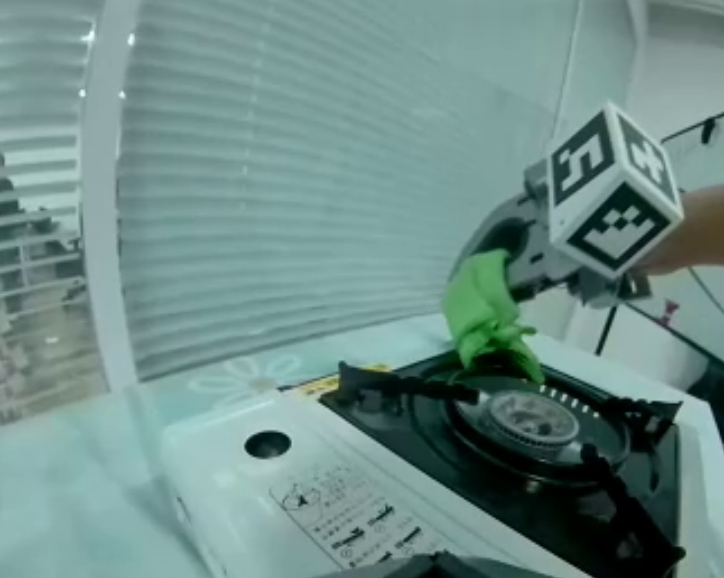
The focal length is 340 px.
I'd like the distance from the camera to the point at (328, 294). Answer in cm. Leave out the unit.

56.4

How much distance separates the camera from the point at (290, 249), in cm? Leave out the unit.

50.1

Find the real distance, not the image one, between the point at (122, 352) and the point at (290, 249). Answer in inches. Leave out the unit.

10.0

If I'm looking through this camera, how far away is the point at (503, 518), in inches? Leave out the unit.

4.4

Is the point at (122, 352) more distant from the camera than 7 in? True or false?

True.

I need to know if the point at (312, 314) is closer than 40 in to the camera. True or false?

True.

